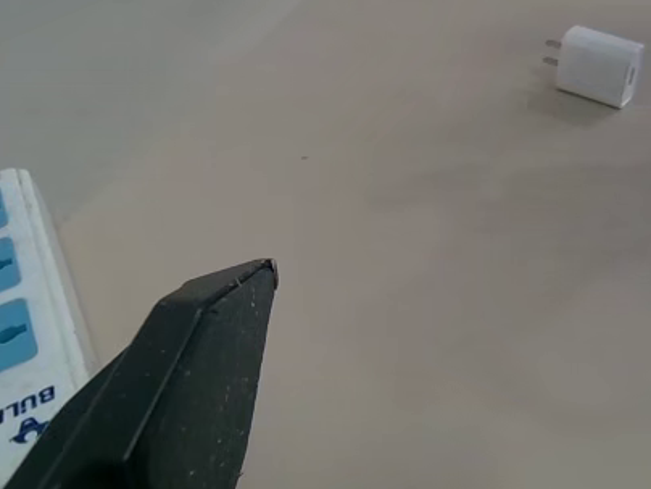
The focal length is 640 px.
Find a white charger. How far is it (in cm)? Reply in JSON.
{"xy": [601, 68], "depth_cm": 38.2}
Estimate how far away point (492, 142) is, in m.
0.370
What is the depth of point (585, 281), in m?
0.283
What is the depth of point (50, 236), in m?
0.246
